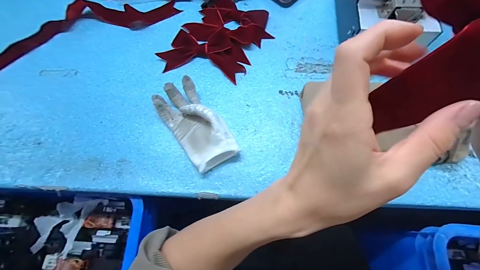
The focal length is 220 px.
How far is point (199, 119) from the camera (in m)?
0.349
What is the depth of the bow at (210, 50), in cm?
42.5
